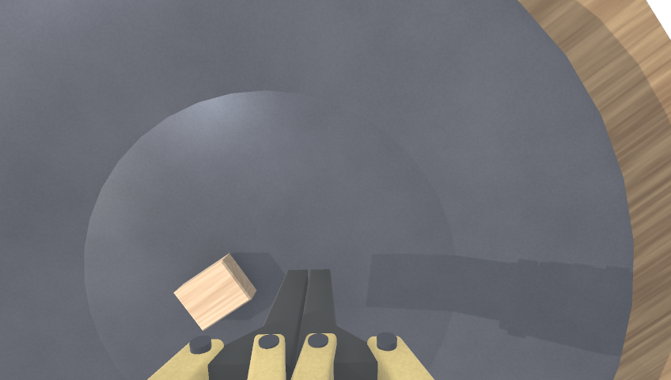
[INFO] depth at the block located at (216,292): 13 cm
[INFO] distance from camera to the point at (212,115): 13 cm
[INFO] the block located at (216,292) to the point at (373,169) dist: 7 cm
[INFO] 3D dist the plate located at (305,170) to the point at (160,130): 6 cm
